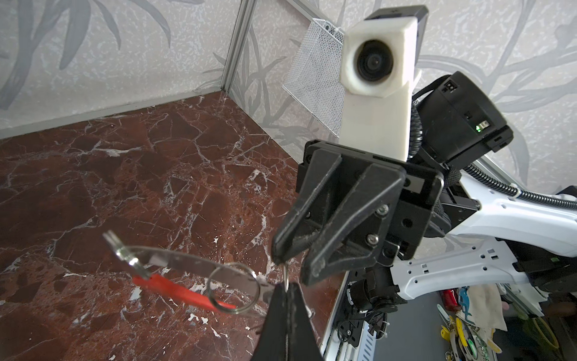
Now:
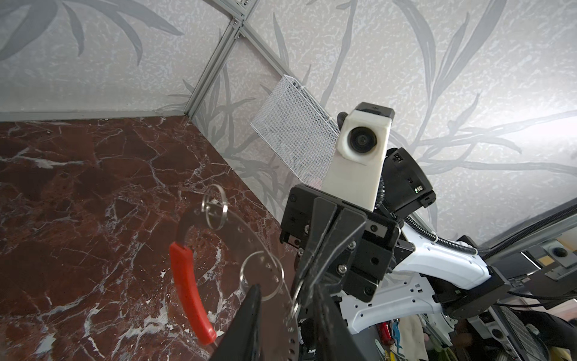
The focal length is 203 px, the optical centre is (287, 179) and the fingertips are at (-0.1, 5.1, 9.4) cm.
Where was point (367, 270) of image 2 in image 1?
[400, 235]
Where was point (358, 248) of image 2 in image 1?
[394, 212]
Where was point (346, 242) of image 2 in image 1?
[370, 206]
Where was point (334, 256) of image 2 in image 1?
[351, 225]
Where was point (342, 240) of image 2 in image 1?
[363, 204]
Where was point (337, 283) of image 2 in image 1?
[366, 255]
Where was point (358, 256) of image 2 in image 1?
[393, 222]
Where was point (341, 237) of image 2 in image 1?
[362, 200]
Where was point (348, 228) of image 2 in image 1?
[373, 191]
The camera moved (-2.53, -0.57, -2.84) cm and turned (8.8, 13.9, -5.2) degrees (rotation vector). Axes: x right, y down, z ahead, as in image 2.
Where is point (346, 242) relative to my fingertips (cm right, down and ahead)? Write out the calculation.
In image 1: (370, 206)
Lens distortion: small
Corrected for the turn = (370, 206) rotated by (-8.8, -13.9, 5.2) degrees = (315, 241)
Shift in x = 315 − 346 = -31 px
Pixels from centre = 315 − 287 = 28 px
Depth = (focal length × move right − pixels from centre × move ahead) / shift = (203 × (-2.53) − 28 × (-2.84)) / (-31) = (-513.59 − (-79.52)) / (-31) = -434.07 / (-31) = 14.0 cm
Right of the camera ≈ 4.1 cm
Down from the camera ≈ 4.0 cm
From the fingertips = (right, down, depth) − fingertips = (4.1, 4.0, 14.0) − (-0.1, 5.1, 9.4) = (4.2, -1.1, 4.6) cm
If I closed now, would that point be between the fingertips? no
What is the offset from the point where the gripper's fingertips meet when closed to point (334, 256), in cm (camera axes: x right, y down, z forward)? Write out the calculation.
In image 1: (351, 225)
Lens distortion: small
Corrected for the turn = (351, 225) rotated by (-8.8, -13.9, 5.2) degrees = (296, 260)
Shift in x = 296 − 334 = -38 px
Pixels from centre = 296 − 287 = 9 px
Depth = (focal length × move right − pixels from centre × move ahead) / shift = (203 × (-2.53) − 9 × (-2.84)) / (-38) = (-513.59 − (-25.56)) / (-38) = -488.03 / (-38) = 12.8 cm
Right of the camera ≈ 3.0 cm
Down from the camera ≈ 4.5 cm
From the fingertips = (right, down, depth) − fingertips = (3.0, 4.5, 12.8) − (-0.1, 5.1, 9.4) = (3.1, -0.6, 3.4) cm
If I closed now, would that point be between the fingertips? no
